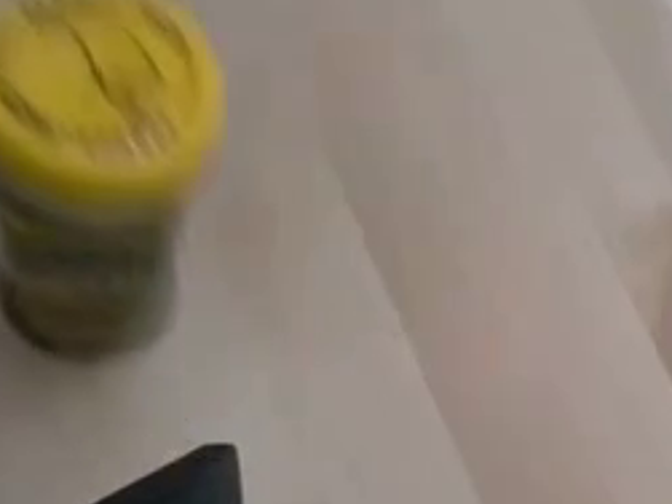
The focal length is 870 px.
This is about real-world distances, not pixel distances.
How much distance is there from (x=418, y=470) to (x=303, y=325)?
60 millimetres

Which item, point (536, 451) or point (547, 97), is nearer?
point (536, 451)

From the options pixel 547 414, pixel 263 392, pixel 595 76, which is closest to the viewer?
pixel 263 392

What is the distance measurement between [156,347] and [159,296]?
29 mm

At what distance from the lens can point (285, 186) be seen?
0.303m

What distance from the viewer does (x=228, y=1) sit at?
328 mm

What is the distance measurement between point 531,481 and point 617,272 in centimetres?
9.3

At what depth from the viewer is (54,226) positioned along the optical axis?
17.9 centimetres

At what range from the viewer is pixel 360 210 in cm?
30.6

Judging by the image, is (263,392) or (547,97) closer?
(263,392)

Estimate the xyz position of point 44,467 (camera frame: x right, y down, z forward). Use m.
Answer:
(-0.080, 0.060, 0.245)

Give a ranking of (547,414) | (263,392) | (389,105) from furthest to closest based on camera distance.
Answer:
(389,105)
(547,414)
(263,392)

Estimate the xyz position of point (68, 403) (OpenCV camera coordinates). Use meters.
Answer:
(-0.076, 0.044, 0.254)

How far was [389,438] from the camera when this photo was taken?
27.4cm

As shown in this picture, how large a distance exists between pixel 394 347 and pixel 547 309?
0.062 metres

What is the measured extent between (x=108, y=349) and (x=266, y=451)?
0.055m

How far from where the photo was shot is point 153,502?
0.088 meters

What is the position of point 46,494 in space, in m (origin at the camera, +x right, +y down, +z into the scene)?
(-0.079, 0.067, 0.242)

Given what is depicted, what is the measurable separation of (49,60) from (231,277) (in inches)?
4.69

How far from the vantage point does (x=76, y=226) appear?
0.176m

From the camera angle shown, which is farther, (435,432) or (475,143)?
(475,143)

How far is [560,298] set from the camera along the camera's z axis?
0.313 meters

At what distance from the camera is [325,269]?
293 millimetres
